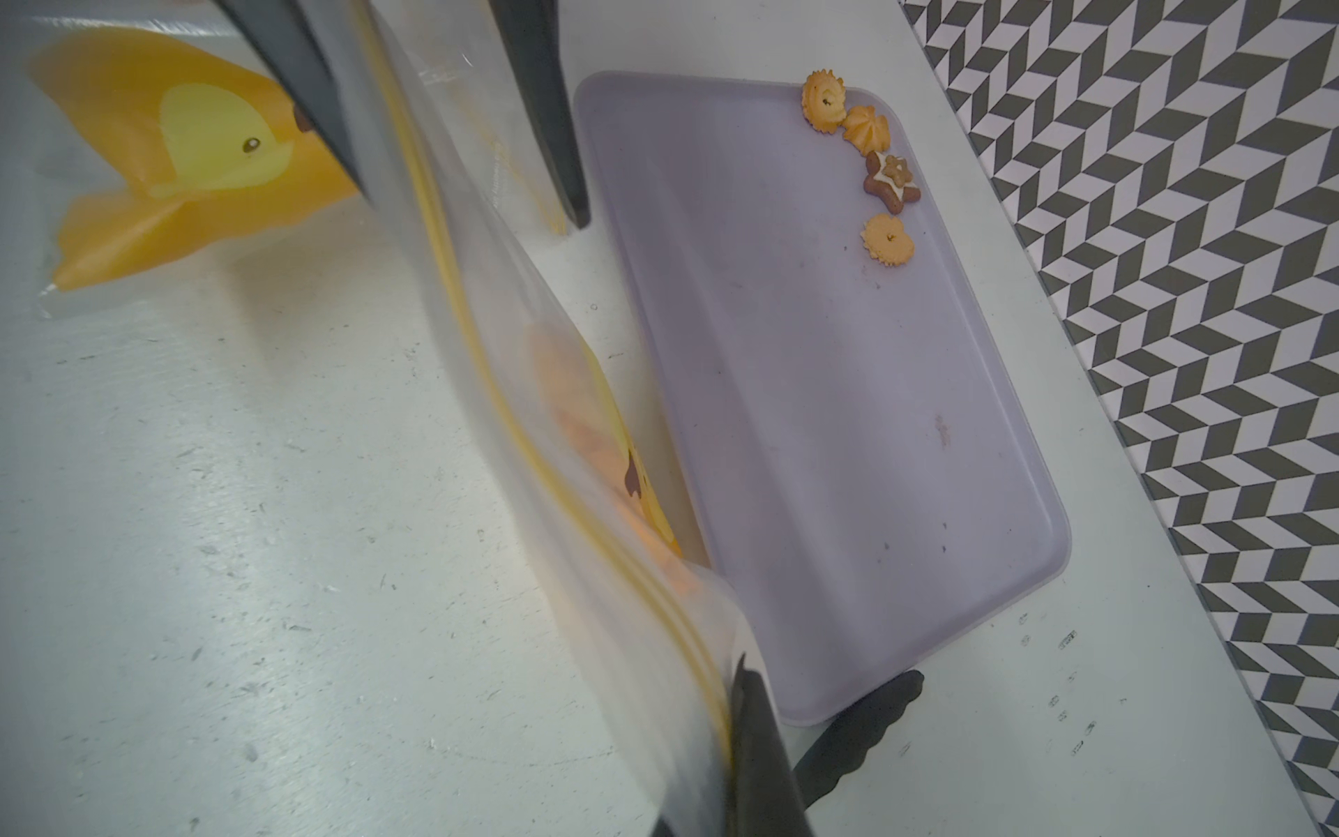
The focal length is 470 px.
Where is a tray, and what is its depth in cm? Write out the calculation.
Pixel: (876, 503)
Endpoints: (704, 80), (933, 649)
Size in the image = sqrt((933 - 704)^2 + (649 - 80)^2) = 613 px
True size ≈ 42.5 cm
Distance from the camera = focal length * true size / size in the image = 470 * 42.5 / 613 = 32.6 cm
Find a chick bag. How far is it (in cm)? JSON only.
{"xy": [225, 167], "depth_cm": 17.5}
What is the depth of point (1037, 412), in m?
0.41
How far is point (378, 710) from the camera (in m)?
0.20
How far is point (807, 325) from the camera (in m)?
0.34
